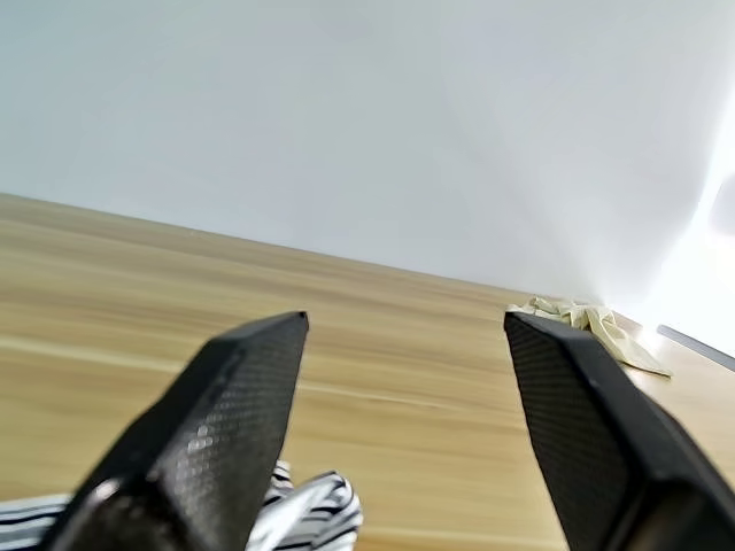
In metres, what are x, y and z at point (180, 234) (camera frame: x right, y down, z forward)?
(-0.352, -0.111, 0.636)

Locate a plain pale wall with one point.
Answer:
(346, 114)

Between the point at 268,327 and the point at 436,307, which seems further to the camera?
the point at 436,307

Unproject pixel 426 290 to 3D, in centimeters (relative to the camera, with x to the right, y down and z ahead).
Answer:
(10.0, -0.9, 66.1)

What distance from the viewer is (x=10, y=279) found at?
1.224ft

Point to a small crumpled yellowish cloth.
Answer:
(587, 327)

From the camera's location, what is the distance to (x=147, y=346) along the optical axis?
31.7 centimetres

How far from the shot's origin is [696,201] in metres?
0.731

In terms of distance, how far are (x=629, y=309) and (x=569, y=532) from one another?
0.887 meters

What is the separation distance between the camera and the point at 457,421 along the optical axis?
31.2 cm

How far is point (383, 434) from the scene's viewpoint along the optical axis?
0.277 meters

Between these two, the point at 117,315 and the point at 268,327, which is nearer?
the point at 268,327

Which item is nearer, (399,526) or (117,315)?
(399,526)

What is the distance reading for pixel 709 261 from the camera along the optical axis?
76.0cm

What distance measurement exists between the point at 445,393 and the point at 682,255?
0.748 m

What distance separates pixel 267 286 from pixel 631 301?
77.2 cm

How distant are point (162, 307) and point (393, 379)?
0.267m

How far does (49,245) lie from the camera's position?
1.521 feet

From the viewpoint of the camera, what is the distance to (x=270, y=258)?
0.646m
